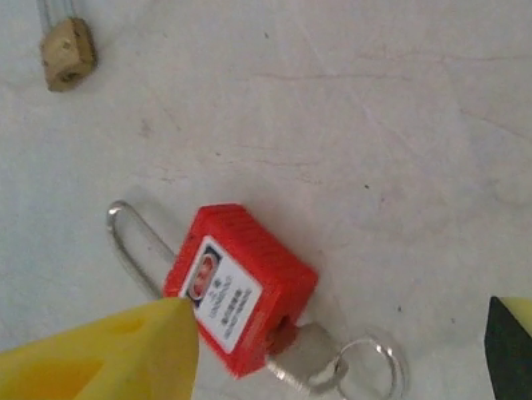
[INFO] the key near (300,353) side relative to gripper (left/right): Left.
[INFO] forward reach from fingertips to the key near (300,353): 5.0 cm.
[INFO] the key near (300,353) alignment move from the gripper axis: 1.2 cm to the left, 6.6 cm down.
